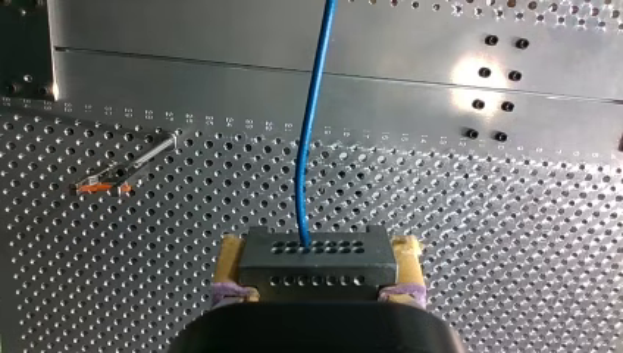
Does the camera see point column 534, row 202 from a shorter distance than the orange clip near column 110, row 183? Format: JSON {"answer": false}
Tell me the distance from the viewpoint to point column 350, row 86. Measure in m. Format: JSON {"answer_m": 0.441}
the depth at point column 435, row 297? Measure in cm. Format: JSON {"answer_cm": 51.9}
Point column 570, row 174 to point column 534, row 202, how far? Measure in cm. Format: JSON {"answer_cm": 4.6}
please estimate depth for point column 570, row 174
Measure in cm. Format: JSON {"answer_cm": 47.2}
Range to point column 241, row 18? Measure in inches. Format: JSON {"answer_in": 16.5}
